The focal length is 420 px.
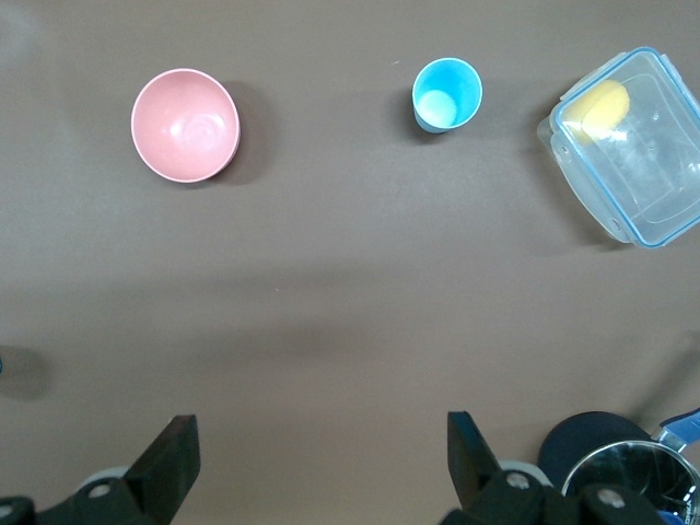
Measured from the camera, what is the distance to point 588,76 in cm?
47.6

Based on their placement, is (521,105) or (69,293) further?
(69,293)

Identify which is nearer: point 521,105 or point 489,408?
point 521,105

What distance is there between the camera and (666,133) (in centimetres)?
47.7

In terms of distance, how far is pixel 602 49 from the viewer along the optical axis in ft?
1.719

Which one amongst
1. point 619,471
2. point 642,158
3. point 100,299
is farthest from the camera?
point 100,299

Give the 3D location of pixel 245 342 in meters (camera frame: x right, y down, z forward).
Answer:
(-0.150, 0.110, 0.592)

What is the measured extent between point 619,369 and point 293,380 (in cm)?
44.6

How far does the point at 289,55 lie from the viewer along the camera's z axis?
54.5cm

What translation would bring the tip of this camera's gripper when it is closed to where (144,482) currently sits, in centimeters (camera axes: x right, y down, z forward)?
(-4.5, -0.1, -5.1)

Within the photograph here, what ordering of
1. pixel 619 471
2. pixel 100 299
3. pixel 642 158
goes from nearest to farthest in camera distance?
pixel 642 158, pixel 619 471, pixel 100 299

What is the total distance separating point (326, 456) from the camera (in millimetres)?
605

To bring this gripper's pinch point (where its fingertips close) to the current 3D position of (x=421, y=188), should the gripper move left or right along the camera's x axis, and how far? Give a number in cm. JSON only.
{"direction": "right", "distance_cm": 10.1}

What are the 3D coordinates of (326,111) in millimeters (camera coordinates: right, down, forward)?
(-34, -200, 551)

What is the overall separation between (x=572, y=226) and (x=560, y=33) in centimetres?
24.3

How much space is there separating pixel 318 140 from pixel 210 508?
55.6 cm

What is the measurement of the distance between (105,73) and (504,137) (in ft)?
1.754

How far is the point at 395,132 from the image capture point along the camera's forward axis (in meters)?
0.549

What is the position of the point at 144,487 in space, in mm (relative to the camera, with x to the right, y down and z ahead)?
(-56, 60, 112)

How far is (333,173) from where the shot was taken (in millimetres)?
559

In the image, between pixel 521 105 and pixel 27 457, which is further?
pixel 27 457

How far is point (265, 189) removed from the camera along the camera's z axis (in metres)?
0.567

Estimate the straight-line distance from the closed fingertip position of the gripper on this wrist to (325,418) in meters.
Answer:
0.464

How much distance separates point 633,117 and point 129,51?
24.88 inches

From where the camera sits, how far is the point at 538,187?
547 mm

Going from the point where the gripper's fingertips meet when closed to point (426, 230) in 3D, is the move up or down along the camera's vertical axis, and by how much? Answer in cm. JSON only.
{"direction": "up", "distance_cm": 10.5}

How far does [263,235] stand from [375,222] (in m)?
0.153
